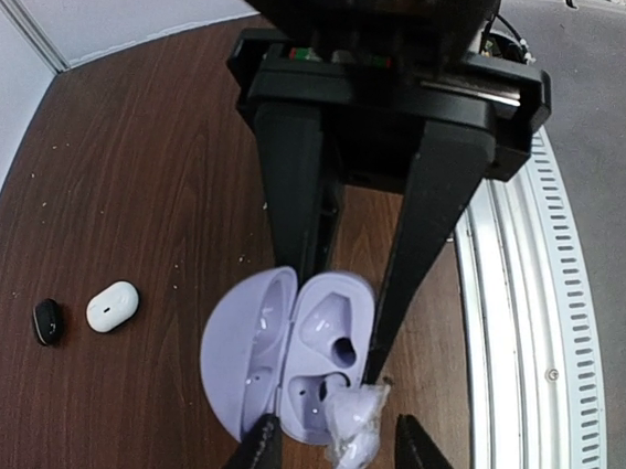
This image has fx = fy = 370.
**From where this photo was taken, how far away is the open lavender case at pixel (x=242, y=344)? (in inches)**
3.3 in.

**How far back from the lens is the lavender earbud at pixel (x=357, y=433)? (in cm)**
7.2 cm.

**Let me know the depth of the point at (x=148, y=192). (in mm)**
416 mm.

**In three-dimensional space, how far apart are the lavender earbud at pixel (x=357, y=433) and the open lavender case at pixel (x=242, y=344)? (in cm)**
3.3 cm.

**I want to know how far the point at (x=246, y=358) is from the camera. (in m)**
0.082 m.

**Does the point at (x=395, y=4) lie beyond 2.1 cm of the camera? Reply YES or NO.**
YES.

